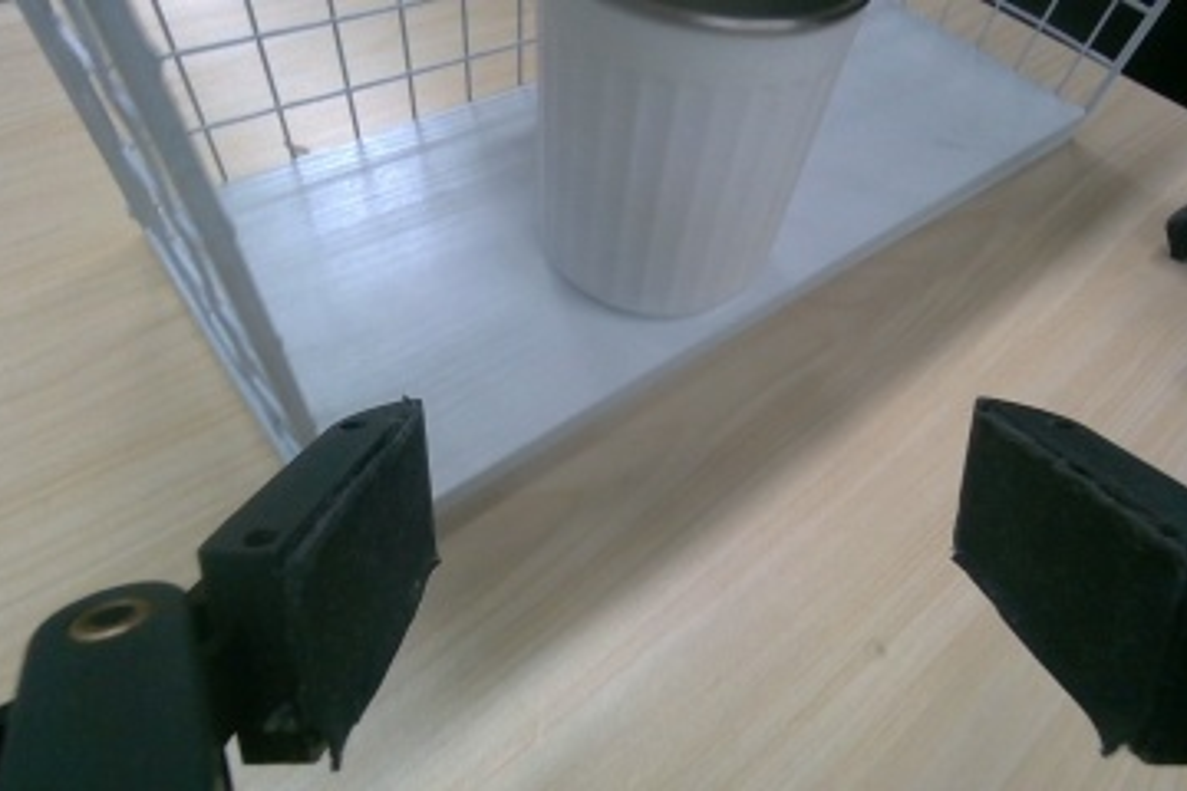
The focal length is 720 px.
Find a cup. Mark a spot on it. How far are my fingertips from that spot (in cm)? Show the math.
Where the fingertips would meet: pixel (684, 443), depth ≈ 11.4 cm
Cup: pixel (674, 149), depth ≈ 17.9 cm
Ahead = object depth - fingertip depth = 17.9 - 11.4 = 6.5 cm
Right of the fingertips ≈ 0.3 cm
Down from the fingertips ≈ -6.9 cm
Distance = sqrt(ahead^2 + right^2 + down^2) = sqrt(6.5^2 + 0.3^2 + (-6.9)^2) = 9.5 cm
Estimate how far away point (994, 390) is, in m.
0.260
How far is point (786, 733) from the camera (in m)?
0.181
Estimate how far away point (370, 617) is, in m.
0.079
